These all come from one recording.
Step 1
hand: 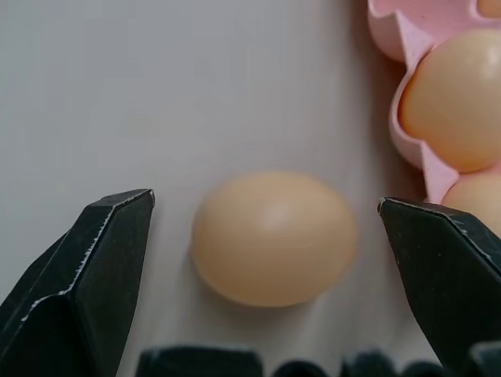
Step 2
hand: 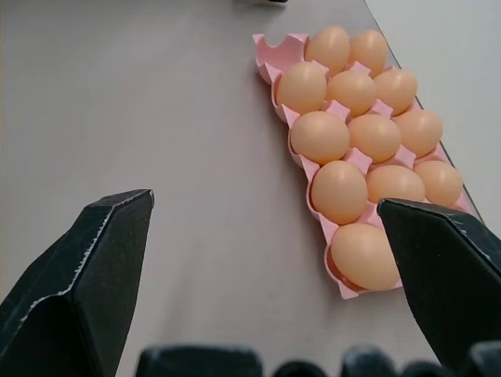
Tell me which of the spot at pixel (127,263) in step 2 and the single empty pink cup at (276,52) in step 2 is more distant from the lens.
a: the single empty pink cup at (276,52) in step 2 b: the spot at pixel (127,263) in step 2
a
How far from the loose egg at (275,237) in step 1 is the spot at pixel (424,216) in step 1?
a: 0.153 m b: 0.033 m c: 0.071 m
b
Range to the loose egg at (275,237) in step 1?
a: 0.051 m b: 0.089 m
b
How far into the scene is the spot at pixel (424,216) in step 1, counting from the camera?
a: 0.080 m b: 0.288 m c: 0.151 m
a
